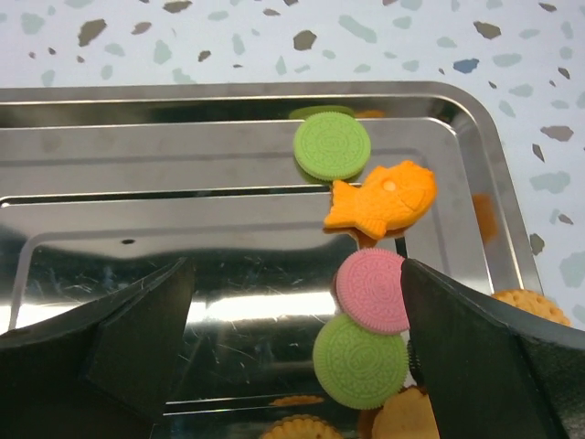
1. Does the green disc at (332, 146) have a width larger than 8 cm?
No.
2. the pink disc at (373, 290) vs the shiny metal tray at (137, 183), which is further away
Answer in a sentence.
Ranking the pink disc at (373, 290) and the shiny metal tray at (137, 183) by depth, the farther comes out as the shiny metal tray.
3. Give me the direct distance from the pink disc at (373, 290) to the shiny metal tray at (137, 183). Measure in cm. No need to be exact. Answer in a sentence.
Between the pink disc at (373, 290) and the shiny metal tray at (137, 183), the distance is 14 cm.
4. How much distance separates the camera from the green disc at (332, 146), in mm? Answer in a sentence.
The range from the camera to the green disc at (332, 146) is 203 mm.
